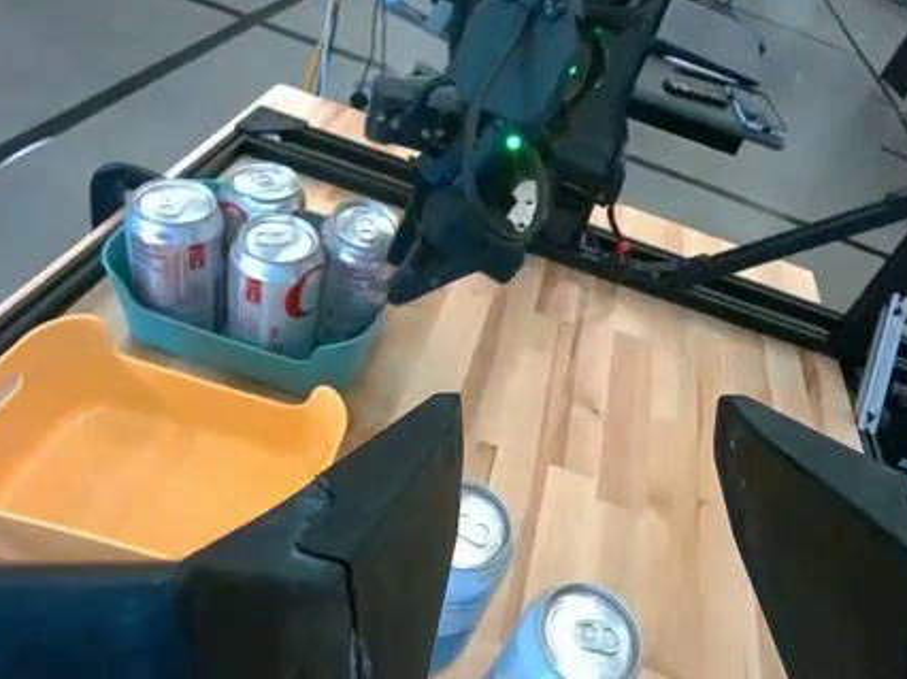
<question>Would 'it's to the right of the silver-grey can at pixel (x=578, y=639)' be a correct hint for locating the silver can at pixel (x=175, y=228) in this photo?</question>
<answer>no</answer>
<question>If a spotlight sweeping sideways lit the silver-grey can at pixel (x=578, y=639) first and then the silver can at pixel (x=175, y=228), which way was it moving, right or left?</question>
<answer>left</answer>
